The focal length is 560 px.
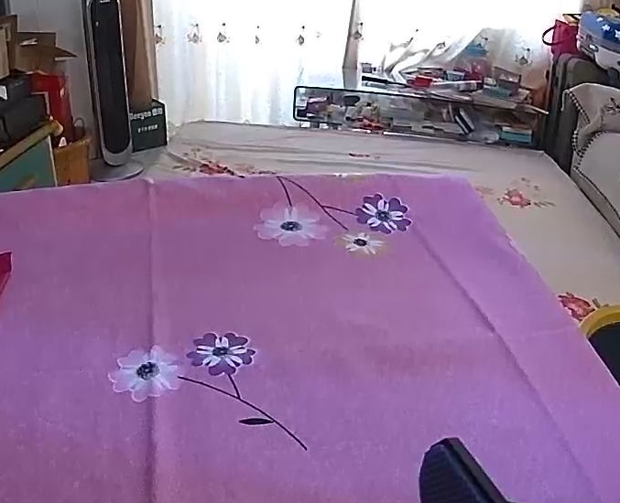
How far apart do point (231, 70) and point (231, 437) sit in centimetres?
272.2

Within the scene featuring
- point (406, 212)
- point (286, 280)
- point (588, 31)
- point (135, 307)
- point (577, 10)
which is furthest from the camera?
point (577, 10)

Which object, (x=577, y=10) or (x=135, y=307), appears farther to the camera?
(x=577, y=10)

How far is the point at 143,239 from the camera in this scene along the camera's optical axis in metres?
0.51

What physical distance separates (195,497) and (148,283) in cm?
21.8

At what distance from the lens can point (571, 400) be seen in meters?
0.37

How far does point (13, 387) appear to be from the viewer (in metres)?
0.33

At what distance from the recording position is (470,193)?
615 millimetres

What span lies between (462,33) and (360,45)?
1.798ft

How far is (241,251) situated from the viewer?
0.51m

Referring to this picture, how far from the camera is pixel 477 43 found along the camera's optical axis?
8.969ft

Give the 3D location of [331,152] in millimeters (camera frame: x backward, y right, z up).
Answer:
(-2286, 93, 403)

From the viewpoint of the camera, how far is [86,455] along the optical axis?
293 mm

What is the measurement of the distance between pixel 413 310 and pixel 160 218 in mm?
259

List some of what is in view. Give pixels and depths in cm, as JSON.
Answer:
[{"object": "desk", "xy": [374, 351], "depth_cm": 40.3}]

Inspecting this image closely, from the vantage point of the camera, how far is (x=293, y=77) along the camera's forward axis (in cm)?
284.0

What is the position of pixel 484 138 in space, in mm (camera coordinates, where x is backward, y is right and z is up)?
(-2549, 836, 532)

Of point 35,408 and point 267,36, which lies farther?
point 267,36
